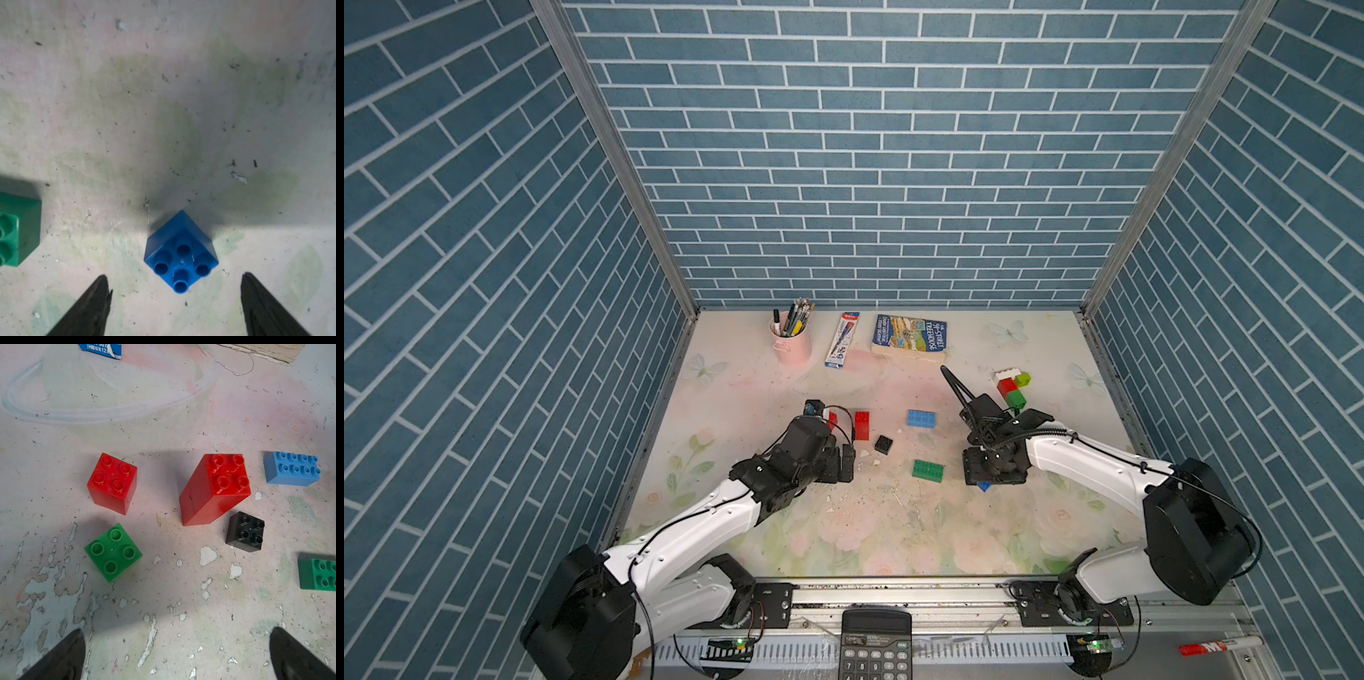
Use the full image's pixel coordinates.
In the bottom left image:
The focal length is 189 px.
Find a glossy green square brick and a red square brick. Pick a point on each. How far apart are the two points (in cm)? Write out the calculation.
Glossy green square brick: pixel (113, 552), depth ≈ 14.4 cm
Red square brick: pixel (112, 483), depth ≈ 15.7 cm
Gap across the image ≈ 5.2 cm
Depth gap = 15.7 - 14.4 = 1.3 cm
Straight-line distance = sqrt(gap across the image^2 + depth gap^2) = sqrt(5.2^2 + 1.3^2) = 5.4 cm
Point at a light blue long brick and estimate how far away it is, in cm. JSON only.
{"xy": [292, 468], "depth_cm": 22.6}
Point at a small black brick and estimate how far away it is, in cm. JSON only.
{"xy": [244, 531], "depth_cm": 19.3}
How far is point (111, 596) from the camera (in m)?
0.171
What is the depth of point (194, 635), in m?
0.180
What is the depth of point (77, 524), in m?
0.179
